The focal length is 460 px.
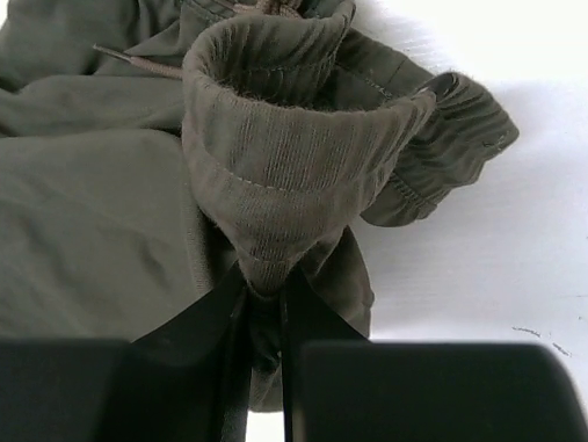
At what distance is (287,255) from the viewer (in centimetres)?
11.4

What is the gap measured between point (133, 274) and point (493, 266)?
9.20 inches

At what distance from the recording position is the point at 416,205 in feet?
0.787

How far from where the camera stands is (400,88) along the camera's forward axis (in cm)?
21.8

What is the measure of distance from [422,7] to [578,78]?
77 mm

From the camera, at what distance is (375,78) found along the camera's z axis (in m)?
0.218

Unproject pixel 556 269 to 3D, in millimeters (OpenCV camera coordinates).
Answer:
(140, 26, 243)

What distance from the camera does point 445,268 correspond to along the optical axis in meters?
0.258

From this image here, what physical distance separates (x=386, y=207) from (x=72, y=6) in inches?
7.68

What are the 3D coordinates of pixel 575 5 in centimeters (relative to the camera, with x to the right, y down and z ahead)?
(12.0, -9.2, 19.0)

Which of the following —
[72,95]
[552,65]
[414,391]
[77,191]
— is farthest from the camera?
[77,191]

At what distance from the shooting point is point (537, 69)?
8.01 inches

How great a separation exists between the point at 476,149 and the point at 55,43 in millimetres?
231

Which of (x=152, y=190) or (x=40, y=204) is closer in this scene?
(x=152, y=190)

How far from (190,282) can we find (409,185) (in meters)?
0.159

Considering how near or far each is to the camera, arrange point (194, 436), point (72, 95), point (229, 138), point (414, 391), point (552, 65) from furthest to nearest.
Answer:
point (72, 95), point (552, 65), point (229, 138), point (194, 436), point (414, 391)

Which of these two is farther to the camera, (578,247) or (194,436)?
(578,247)

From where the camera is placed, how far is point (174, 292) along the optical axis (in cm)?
31.6

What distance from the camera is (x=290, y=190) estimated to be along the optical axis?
0.356 feet

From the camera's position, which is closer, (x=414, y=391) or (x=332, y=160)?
(x=414, y=391)

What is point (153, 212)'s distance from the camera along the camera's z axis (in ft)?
0.931

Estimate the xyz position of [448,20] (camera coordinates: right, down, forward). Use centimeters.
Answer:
(7.0, -9.1, 20.3)

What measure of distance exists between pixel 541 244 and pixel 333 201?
0.569 feet
